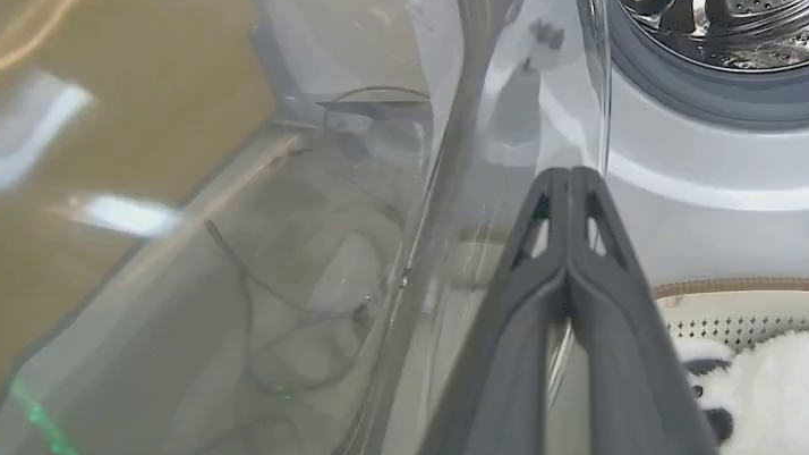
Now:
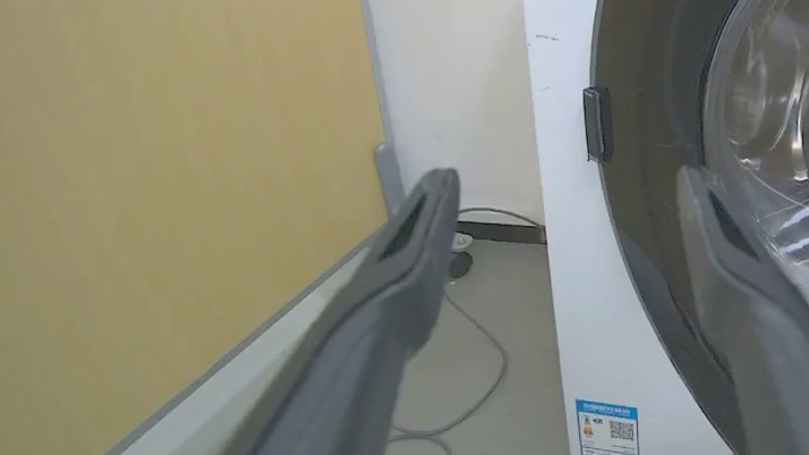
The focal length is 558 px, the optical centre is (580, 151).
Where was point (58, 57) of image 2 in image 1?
out of view
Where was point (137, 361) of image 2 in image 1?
[9, 279]
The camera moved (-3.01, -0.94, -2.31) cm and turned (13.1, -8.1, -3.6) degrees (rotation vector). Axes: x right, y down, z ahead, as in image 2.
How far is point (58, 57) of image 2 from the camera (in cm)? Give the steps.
In image 1: out of view, so can't triangulate
Depth by eye ≈ 59.7 cm
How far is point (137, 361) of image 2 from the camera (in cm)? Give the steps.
In image 1: (9, 279)
Lens distortion: too large to triangulate
Depth by eye ≈ 70.9 cm
